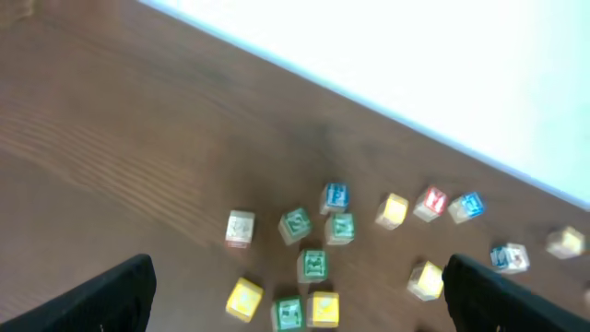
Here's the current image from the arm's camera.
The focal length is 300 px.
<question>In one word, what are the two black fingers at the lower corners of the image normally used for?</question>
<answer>Grasping</answer>
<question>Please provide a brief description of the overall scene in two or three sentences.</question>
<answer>A number of small cubes in green, yellow, blue, red and pale colours are scattered on a brown surface with a wood-like grain. A bright white area occupies the upper right, and two black gripper fingers are visible at the lower corners. The image is somewhat blurred.</answer>
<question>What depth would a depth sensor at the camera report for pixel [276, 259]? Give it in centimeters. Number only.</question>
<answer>38.5</answer>
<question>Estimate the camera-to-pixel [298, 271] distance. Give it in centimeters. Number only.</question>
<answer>38.1</answer>
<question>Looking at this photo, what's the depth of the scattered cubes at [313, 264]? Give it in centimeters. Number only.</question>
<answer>36.3</answer>
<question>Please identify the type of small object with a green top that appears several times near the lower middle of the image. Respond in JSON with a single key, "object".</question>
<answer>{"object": "cube"}</answer>
